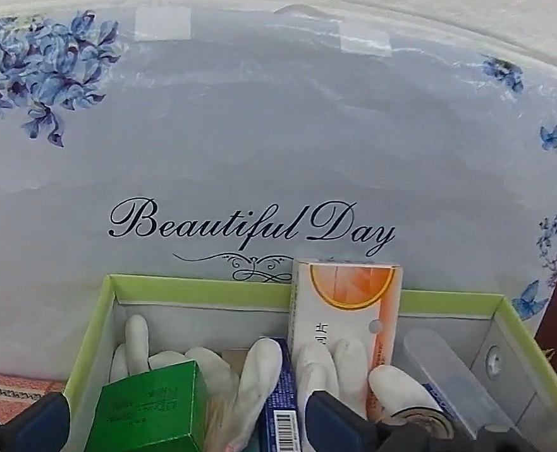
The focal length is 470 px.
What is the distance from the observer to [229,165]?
25.8 centimetres

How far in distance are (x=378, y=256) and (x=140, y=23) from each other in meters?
0.195

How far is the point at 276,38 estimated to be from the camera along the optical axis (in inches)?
9.19

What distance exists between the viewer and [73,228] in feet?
0.855

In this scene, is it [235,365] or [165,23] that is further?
[235,365]

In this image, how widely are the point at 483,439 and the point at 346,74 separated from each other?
0.200 m

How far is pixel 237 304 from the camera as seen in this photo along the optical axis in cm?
29.2

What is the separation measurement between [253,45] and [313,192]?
0.090 meters

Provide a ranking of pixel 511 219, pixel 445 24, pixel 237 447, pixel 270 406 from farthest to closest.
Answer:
1. pixel 511 219
2. pixel 445 24
3. pixel 270 406
4. pixel 237 447

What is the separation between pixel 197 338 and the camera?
0.298m

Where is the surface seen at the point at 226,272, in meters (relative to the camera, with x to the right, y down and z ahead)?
(-0.032, 0.029, 0.289)

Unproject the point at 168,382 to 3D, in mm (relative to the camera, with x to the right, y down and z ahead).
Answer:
(-58, 85, 239)

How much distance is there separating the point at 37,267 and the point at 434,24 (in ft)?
0.956

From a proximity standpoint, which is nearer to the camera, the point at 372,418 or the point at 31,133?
the point at 31,133

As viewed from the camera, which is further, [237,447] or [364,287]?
[364,287]

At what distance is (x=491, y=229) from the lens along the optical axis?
294mm

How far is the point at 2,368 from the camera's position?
305 millimetres

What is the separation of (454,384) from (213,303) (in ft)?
0.520

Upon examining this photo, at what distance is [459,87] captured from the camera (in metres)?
0.254

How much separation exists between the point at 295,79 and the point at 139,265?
0.473 ft

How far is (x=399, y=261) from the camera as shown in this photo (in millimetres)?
297

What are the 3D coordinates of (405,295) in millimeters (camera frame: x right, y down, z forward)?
(85, 43, 302)

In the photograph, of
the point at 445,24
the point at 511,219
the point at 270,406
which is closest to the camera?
the point at 270,406
